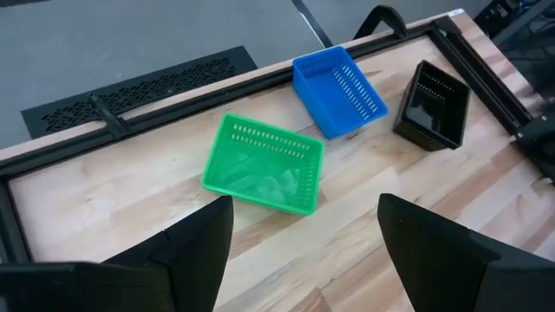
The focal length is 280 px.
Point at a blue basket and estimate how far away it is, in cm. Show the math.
Location: (343, 103)
Endpoints: (307, 109), (362, 72)
Size in pixels = sqrt((362 - 307)^2 + (109 - 72)^2) = 66 px
True size ≈ 12.2 cm
Distance from the camera = focal length * true size / size in pixels = 280 * 12.2 / 66 = 51.8 cm
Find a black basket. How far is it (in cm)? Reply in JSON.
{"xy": [444, 100], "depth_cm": 59.2}
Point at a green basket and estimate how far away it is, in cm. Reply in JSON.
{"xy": [264, 160], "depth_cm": 45.2}
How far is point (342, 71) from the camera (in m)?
0.53
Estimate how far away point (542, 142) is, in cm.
58.9
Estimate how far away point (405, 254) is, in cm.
8.7
